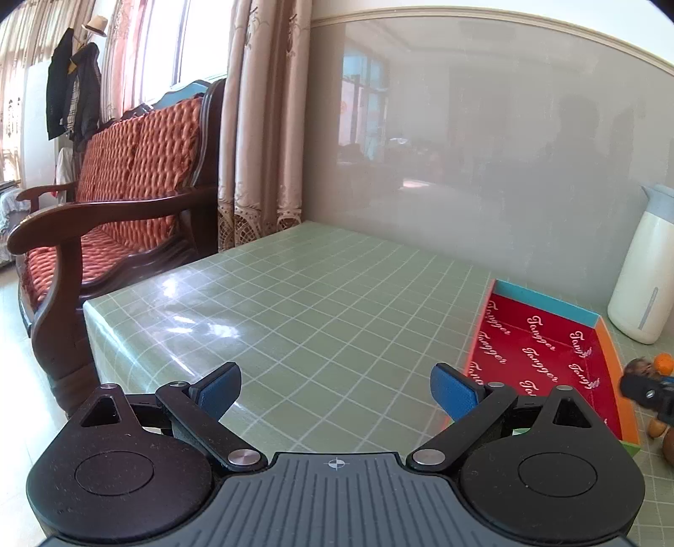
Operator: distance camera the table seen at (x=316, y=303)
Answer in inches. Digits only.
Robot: 15.7
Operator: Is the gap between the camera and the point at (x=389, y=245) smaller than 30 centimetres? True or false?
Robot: False.
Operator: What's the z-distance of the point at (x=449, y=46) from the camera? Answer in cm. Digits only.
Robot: 47.6
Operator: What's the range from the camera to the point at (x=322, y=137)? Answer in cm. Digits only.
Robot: 70.6
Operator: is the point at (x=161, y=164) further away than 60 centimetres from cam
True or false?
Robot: True.
